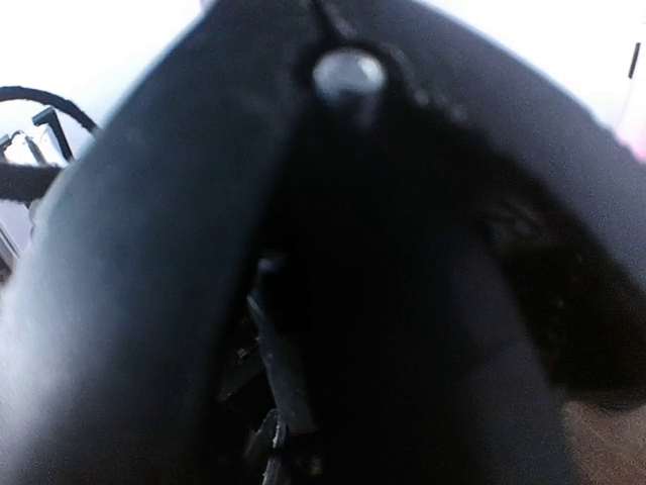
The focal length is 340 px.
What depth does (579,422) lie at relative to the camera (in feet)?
0.821

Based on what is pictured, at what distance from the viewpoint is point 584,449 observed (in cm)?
22.7
